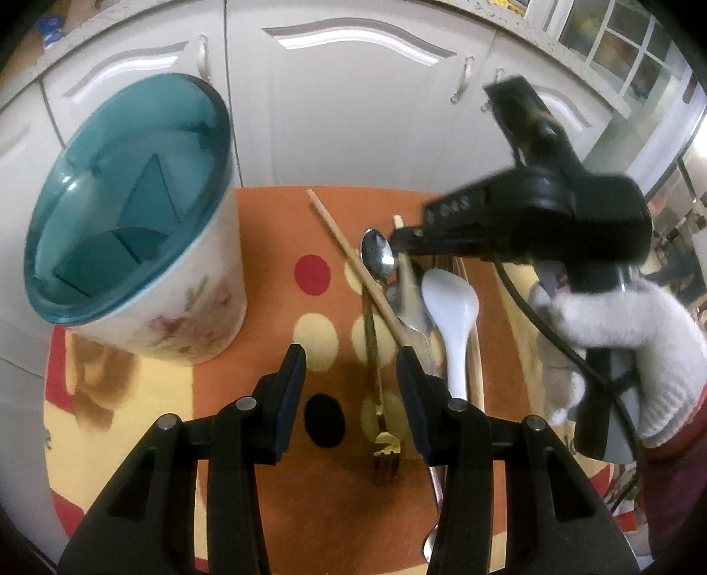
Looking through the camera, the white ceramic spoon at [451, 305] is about 189 mm away.
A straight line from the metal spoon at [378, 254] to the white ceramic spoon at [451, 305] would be 67 mm long.
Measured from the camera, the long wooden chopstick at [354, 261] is 216 mm away.
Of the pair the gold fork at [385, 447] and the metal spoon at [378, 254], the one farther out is the metal spoon.
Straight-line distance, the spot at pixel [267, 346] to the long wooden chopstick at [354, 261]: 94 mm.
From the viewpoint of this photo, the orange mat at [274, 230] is 223 mm away.
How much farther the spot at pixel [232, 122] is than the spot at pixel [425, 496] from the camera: 268 mm.
